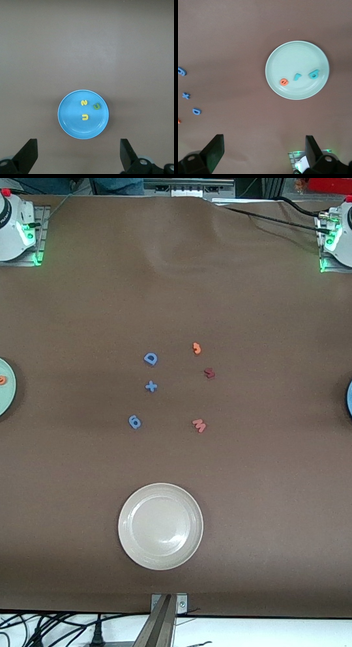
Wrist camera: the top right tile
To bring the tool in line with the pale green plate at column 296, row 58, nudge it right.
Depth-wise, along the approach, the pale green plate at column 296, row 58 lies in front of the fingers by 11 inches.
